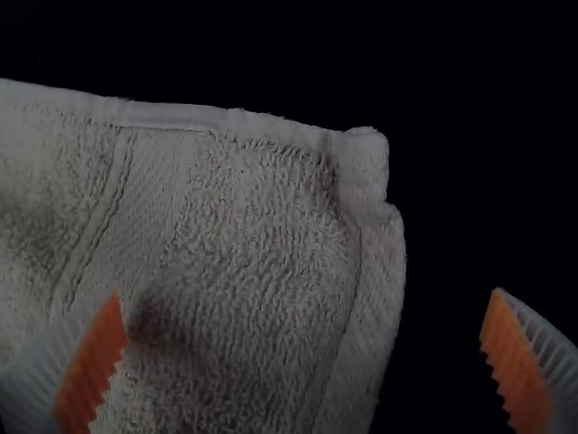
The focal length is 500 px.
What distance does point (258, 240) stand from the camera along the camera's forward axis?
0.400 feet

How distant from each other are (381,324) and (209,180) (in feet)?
0.186

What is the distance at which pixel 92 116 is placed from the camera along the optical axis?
0.141 meters

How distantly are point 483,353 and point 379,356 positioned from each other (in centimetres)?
2.7

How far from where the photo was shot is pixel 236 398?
11.4 cm

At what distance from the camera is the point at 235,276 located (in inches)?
4.76

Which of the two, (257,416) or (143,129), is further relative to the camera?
(143,129)

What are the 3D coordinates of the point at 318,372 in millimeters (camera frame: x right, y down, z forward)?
(5, 34, 112)

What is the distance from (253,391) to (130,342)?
0.035m

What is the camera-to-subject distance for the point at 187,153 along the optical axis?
13.2 centimetres

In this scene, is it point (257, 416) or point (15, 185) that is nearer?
point (257, 416)

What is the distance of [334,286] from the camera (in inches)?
4.56

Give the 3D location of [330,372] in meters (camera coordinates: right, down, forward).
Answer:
(0.008, 0.034, 0.111)

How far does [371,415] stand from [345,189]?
5.3cm

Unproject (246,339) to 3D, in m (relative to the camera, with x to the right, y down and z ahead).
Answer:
(-0.012, 0.027, 0.116)

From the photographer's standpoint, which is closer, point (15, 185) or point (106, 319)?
point (106, 319)

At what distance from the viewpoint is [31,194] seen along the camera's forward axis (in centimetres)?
13.5

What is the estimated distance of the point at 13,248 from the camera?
0.420ft

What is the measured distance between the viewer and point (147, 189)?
13.2cm

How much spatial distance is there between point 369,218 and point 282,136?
34mm
